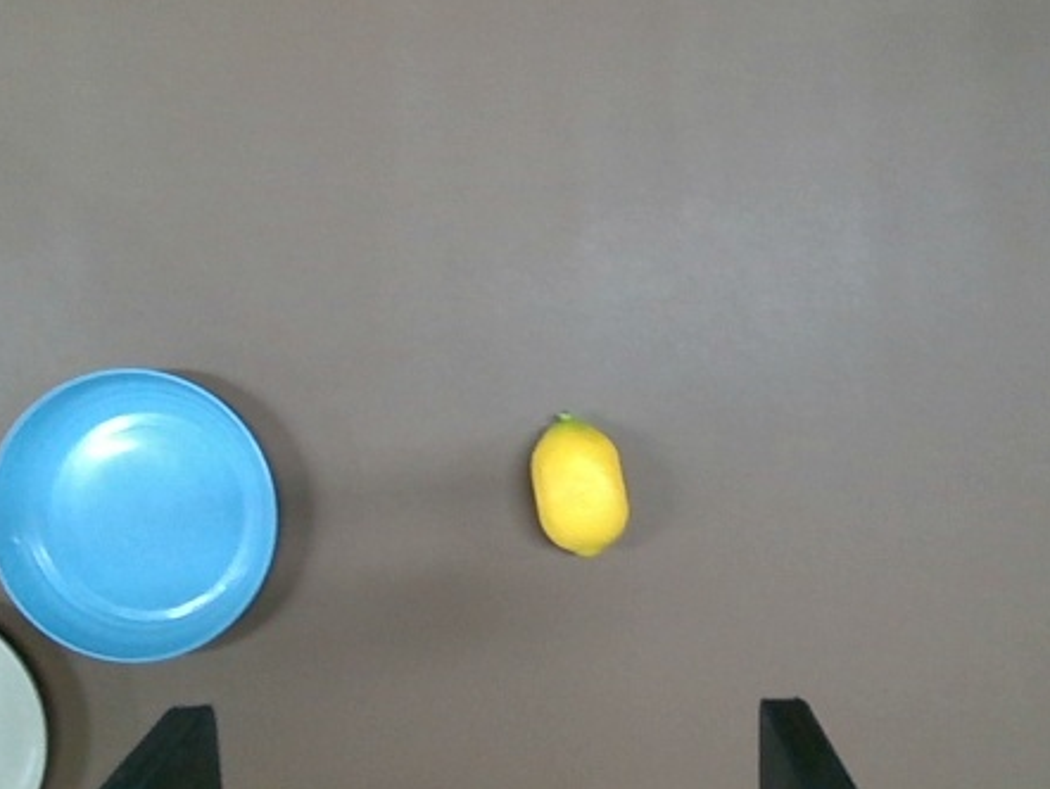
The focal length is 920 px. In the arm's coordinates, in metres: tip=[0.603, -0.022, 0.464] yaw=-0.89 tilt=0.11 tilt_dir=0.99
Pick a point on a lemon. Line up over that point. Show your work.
Lemon: at (576, 459)
Where the gripper would land: (550, 464)
Error right in the image ≈ 0.016 m
Error up in the image ≈ 0.004 m
Image right, in the arm's axes = (cos(yaw), sin(yaw)) = (cos(-0.89), sin(-0.89)) = (0.629, -0.777)
Image up, in the arm's axes = (-sin(yaw), cos(yaw)) = (0.777, 0.629)
Move = error right · image right + error up · image up = 0.016 · (0.629, -0.777) + 0.004 · (0.777, 0.629) = (0.013, -0.010) m
Target = tip + move = (0.603, -0.022) + (0.013, -0.010) = (0.616, -0.032) m
Distance to move = √(0.013² + (-0.010)²) = 0.016 m
Lined up to begin with (within 0.02 m)? 0.016 < 0.02, so yes
